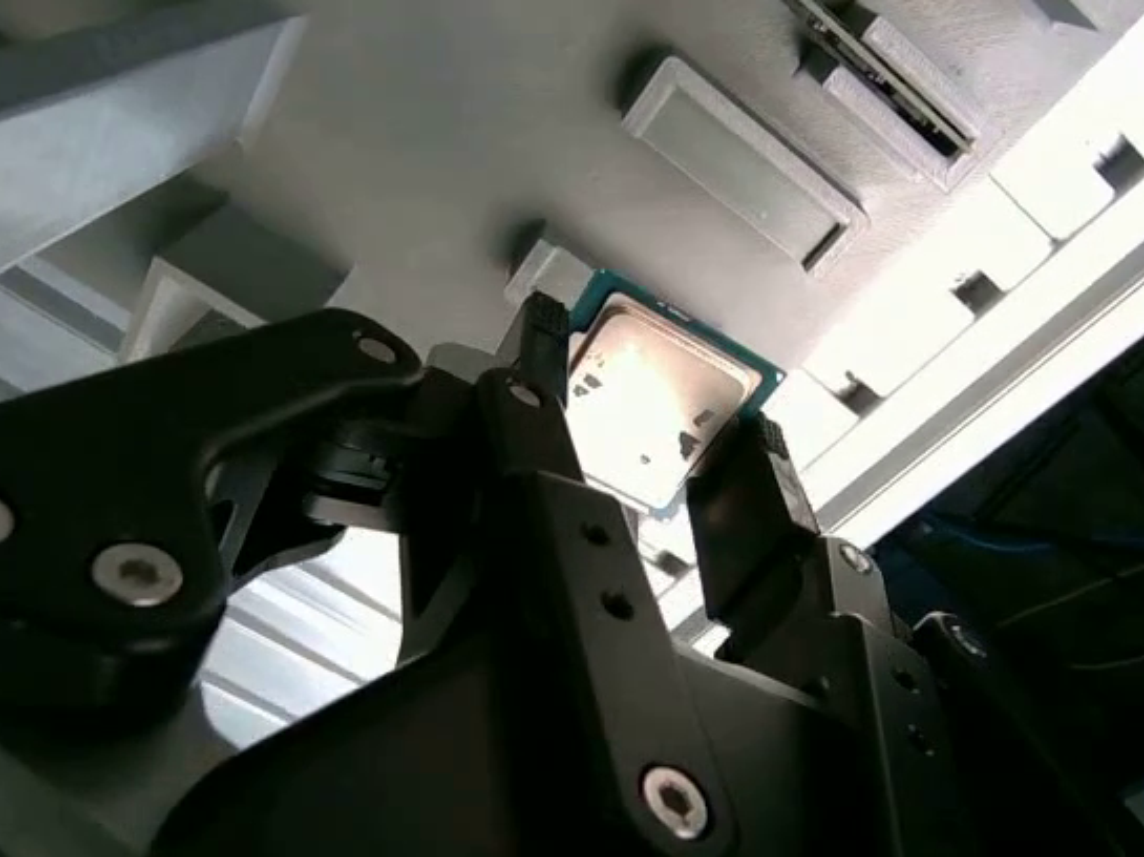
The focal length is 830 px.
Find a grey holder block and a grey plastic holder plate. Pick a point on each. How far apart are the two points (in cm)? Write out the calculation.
Grey holder block: at (38, 135), depth ≈ 11.0 cm
Grey plastic holder plate: at (683, 116), depth ≈ 17.6 cm
Difference in the image plane ≈ 9.9 cm
Depth difference = 17.6 - 11.0 = 6.6 cm
Straight-line distance = √(difference in the image plane² + depth difference²) = √(9.9² + 6.6²) = 11.9 cm
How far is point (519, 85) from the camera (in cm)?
18.3
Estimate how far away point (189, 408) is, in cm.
8.4
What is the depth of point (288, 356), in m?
0.098
